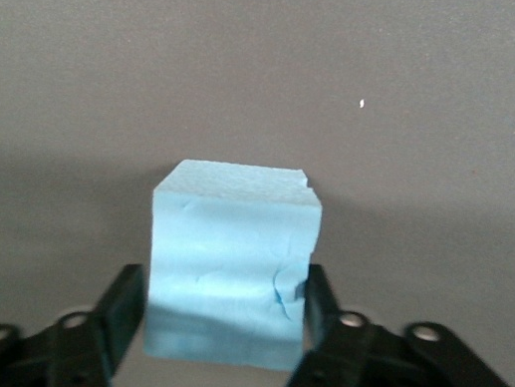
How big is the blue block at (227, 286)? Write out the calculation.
Real size ≈ 8.1 cm
Edges: (220, 362), (241, 164)
Apparent size = √((241 - 220)² + (362 - 164)²) = 199 px
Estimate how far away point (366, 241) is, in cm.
19.2
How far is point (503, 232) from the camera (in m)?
0.19
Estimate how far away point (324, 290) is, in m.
0.13
